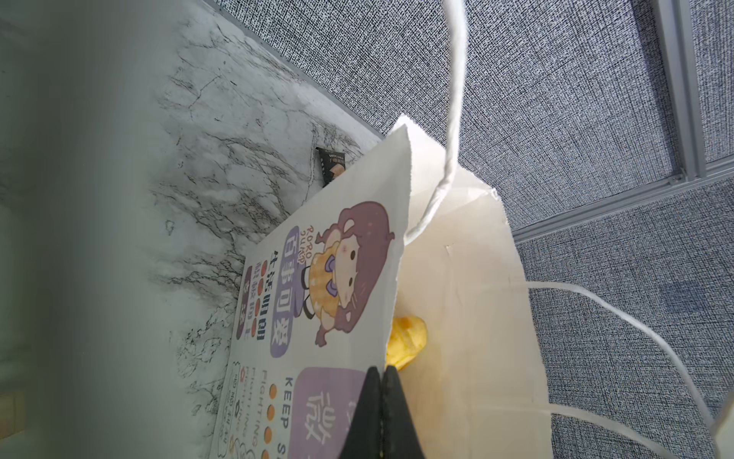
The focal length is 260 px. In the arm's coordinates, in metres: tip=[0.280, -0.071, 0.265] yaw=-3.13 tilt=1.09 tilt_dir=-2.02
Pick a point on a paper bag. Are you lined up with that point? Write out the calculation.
Paper bag: pixel (327, 274)
Where the gripper would land, going straight down: (331, 379)
Gap right in the image ≈ -0.004 m
Gap up in the image ≈ 0.044 m
Image right, in the arm's axes = (cos(yaw), sin(yaw)) = (cos(-3.13), sin(-3.13)) = (-1.000, -0.012)
Image up, in the arm's axes = (-sin(yaw), cos(yaw)) = (0.012, -1.000)
Move = gap right × image right + gap up × image up = -0.004 × (-1.000, -0.012) + 0.044 × (0.012, -1.000) = (0.005, -0.044) m
Goal = tip + move = (0.280, -0.071) + (0.005, -0.044) = (0.285, -0.115) m
Distance to move = √(0.005² + (-0.044)²) = 0.044 m
Lined up (within 0.02 m)? 0.044 ≥ 0.02, so no
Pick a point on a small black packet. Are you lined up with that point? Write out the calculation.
Small black packet: pixel (332, 158)
Where the gripper would land, going straight down: (331, 379)
Gap right in the image ≈ 0.101 m
Gap up in the image ≈ 0.301 m
Image right, in the arm's axes = (cos(yaw), sin(yaw)) = (cos(-3.13), sin(-3.13)) = (-1.000, -0.012)
Image up, in the arm's axes = (-sin(yaw), cos(yaw)) = (0.012, -1.000)
Move = gap right × image right + gap up × image up = 0.101 × (-1.000, -0.012) + 0.301 × (0.012, -1.000) = (-0.097, -0.302) m
Goal = tip + move = (0.280, -0.071) + (-0.097, -0.302) = (0.183, -0.373) m
Distance to move = √((-0.097)² + (-0.302)²) = 0.317 m
Lined up (within 0.02 m)? 0.317 ≥ 0.02, so no
